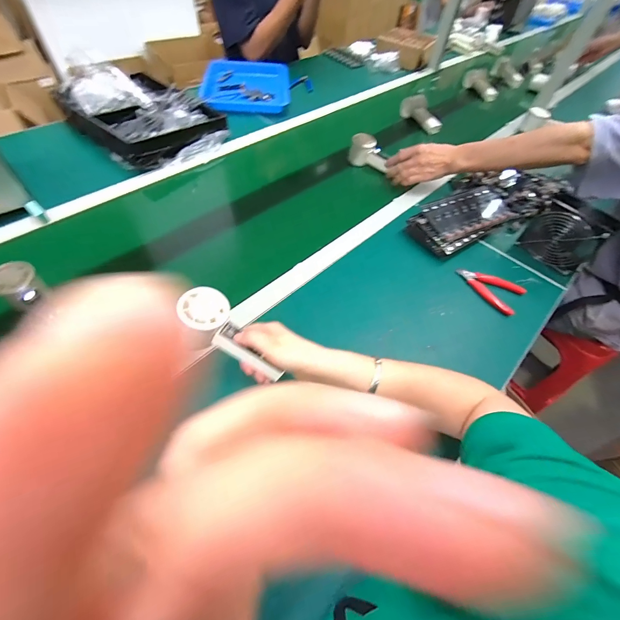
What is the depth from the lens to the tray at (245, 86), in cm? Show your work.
Opposite edges: (199, 86), (290, 92)
Real span across the line of sight: about 29.7 cm
Apparent span = sqrt((290 - 199)^2 + (92 - 86)^2) = 91 px
Focal length: about 310 px
Distance = focal length * real span / apparent span = 310 * 29.7 / 91 = 101.2 cm
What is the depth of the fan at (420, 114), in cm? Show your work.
Opposite edges: (407, 96), (431, 135)
Real span across the line of sight: about 14.1 cm
Apparent span = sqrt((431 - 407)^2 + (135 - 96)^2) = 46 px
Distance = focal length * real span / apparent span = 310 * 14.1 / 46 = 95.0 cm
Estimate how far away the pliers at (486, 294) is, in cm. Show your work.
Opposite edges: (456, 271), (526, 291)
Real span across the line of sight: about 13.8 cm
Apparent span = sqrt((526 - 456)^2 + (291 - 271)^2) = 73 px
Distance = focal length * real span / apparent span = 310 * 13.8 / 73 = 58.6 cm
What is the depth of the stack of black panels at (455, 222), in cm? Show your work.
Opposite edges: (413, 240), (499, 193)
Real span across the line of sight: about 20.8 cm
Apparent span = sqrt((499 - 413)^2 + (240 - 193)^2) = 98 px
Distance = focal length * real span / apparent span = 310 * 20.8 / 98 = 65.8 cm
